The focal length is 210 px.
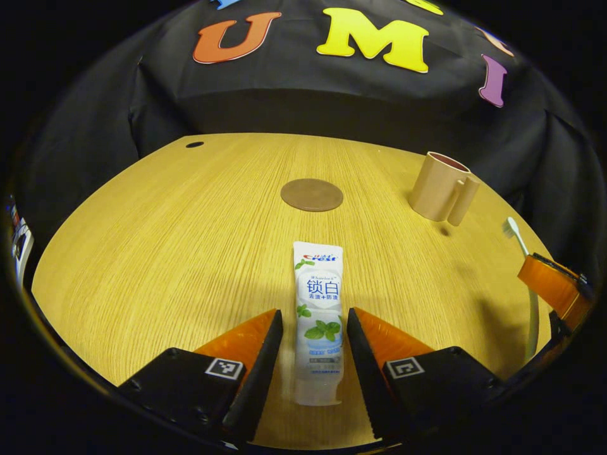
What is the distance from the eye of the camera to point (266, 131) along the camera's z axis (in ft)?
1.855

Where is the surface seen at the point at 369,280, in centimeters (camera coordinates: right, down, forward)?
(6.4, 5.9, 18.2)

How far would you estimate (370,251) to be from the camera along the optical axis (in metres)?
0.214

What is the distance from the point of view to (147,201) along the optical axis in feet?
0.834

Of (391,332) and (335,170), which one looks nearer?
(391,332)

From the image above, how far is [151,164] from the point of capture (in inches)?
14.41

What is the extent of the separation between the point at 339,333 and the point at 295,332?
0.036 meters

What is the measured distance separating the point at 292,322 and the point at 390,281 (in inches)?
4.17

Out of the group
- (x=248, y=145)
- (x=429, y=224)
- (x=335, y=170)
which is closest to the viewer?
(x=429, y=224)

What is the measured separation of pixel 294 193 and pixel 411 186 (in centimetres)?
24.8

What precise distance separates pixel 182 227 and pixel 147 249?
57mm

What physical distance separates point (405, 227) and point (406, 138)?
495 mm

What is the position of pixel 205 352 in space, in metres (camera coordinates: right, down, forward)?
(-0.056, 0.077, 0.081)

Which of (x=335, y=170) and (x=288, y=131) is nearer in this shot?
(x=335, y=170)

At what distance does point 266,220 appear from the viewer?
0.796 ft

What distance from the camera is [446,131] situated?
1.608 ft

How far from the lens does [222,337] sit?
10.0 centimetres

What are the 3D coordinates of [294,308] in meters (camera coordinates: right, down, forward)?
(-0.008, 0.076, 0.157)

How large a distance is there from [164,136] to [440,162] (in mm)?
815

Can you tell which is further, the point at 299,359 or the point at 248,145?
the point at 248,145

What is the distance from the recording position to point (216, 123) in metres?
0.534

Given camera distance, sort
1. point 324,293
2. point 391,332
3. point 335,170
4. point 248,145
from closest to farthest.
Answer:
point 391,332 → point 324,293 → point 335,170 → point 248,145

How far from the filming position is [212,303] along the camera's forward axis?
151 millimetres
